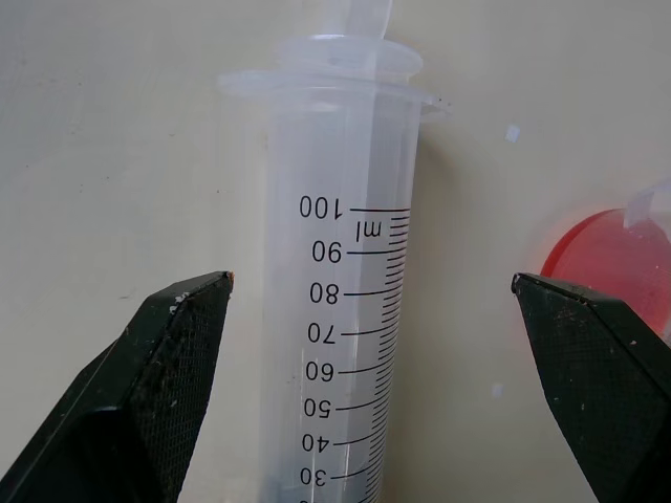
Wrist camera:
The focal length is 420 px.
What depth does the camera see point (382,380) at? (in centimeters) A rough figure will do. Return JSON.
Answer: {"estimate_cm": 11}
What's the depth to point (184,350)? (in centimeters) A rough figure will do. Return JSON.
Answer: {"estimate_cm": 7}
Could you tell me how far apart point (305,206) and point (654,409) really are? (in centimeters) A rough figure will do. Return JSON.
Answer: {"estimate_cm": 8}
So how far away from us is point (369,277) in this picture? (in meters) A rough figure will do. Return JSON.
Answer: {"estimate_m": 0.10}
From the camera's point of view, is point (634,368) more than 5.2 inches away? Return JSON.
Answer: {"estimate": false}
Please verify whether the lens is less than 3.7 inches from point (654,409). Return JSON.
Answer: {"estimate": true}
